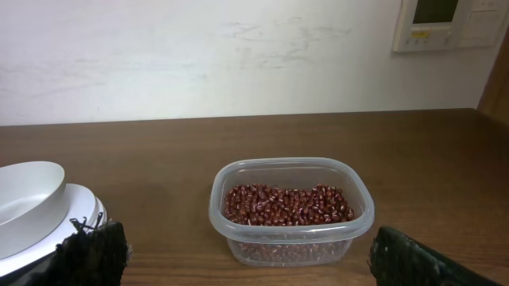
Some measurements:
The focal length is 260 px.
The sideways correction needed to align the end effector with the white bowl at 21,229 is 21.4 centimetres left.
In the pointing direction, the distance still to close between the jaws and the white bowl at 21,229 is 10.9 centimetres.
